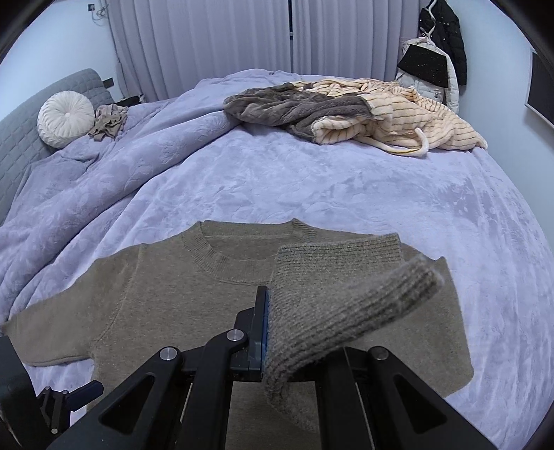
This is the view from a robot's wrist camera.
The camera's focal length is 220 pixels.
Input: the spot at pixel (x=363, y=214) further than 0.1 m from cam
Output: Yes
Input: Next: the spot at pixel (x=135, y=360) or the spot at pixel (x=108, y=281), which is closer to the camera?
Output: The spot at pixel (x=135, y=360)
Input: How big is the depth gap between the spot at pixel (x=182, y=160) and the spot at pixel (x=139, y=299)?
Output: 0.250 m
Input: Which is nearer to us in this shot, the spot at pixel (x=417, y=143) or the spot at pixel (x=160, y=223)?
Output: The spot at pixel (x=160, y=223)
Input: Please give distance of the spot at pixel (x=182, y=160) from the spot at pixel (x=417, y=143).
Output: 0.587 m
Input: Checking: how far is the spot at pixel (x=160, y=223) from the spot at pixel (x=135, y=360)?
Output: 0.218 m
